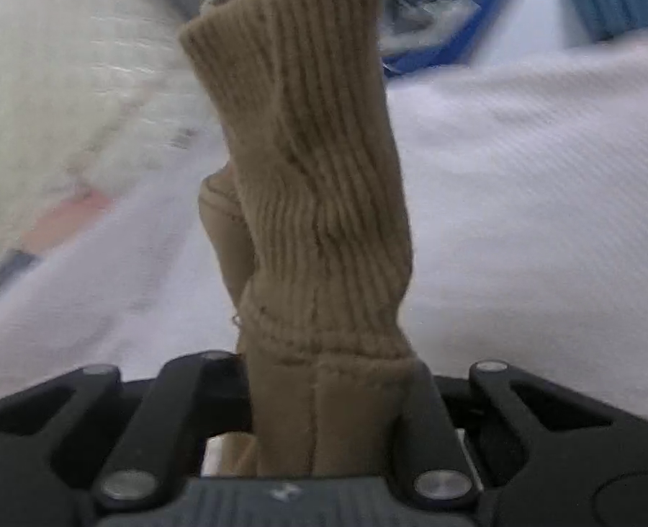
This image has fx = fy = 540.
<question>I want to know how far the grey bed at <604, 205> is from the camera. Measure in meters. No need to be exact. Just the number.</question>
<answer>0.29</answer>
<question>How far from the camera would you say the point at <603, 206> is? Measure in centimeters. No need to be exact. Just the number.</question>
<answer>29</answer>
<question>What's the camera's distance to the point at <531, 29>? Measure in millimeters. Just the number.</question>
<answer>944</answer>
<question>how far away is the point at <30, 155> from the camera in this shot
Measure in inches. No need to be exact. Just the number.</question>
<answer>33</answer>
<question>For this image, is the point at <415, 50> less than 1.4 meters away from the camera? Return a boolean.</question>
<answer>true</answer>
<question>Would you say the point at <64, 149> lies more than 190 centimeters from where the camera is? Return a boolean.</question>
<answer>false</answer>
